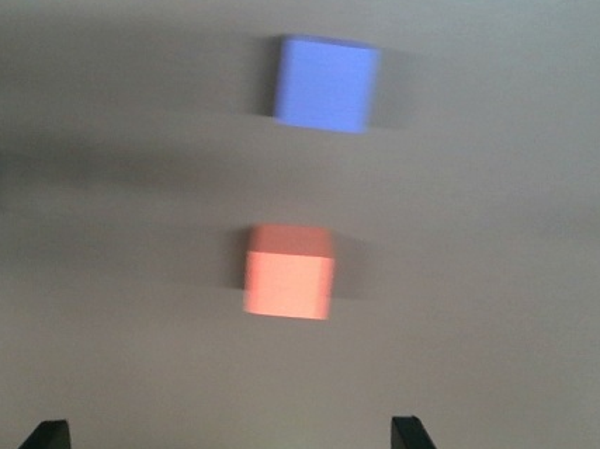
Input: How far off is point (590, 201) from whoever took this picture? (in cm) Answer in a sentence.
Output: The estimated depth of point (590, 201) from the camera is 48.5 centimeters.
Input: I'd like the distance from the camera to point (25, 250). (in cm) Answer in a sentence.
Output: In this image, the depth of point (25, 250) is roughly 50.6 centimeters.
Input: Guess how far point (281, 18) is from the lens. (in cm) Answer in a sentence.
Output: In this image, the depth of point (281, 18) is roughly 42.2 centimeters.
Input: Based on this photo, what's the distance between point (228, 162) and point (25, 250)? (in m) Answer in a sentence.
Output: In the real scene, point (228, 162) and point (25, 250) are separated by 0.219 meters, point to point.
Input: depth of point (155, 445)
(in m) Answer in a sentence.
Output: The distance between the lens and point (155, 445) is 0.609 meters.
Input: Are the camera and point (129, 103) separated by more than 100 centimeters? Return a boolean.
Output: false
